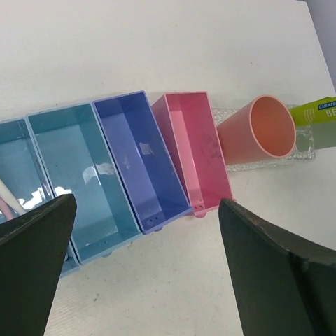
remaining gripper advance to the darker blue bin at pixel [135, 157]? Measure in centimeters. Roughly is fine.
around 19cm

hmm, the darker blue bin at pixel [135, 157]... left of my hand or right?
left

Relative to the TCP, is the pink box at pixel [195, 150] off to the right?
yes

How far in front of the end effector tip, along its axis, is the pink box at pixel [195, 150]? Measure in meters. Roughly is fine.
around 0.23m

